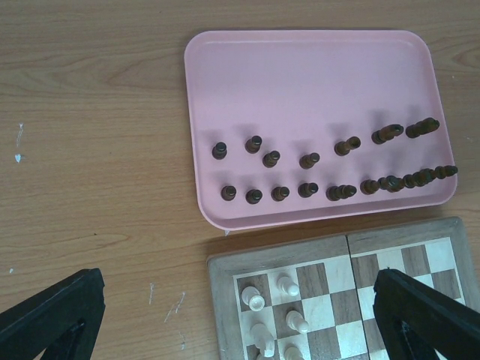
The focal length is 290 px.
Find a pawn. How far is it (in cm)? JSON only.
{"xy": [295, 322], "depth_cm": 26.5}
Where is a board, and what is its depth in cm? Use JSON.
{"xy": [334, 269], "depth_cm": 29.1}
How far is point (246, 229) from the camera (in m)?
0.308
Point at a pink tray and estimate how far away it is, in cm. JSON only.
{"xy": [307, 90], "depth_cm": 34.3}
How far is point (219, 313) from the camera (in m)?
0.268
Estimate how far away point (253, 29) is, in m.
0.345
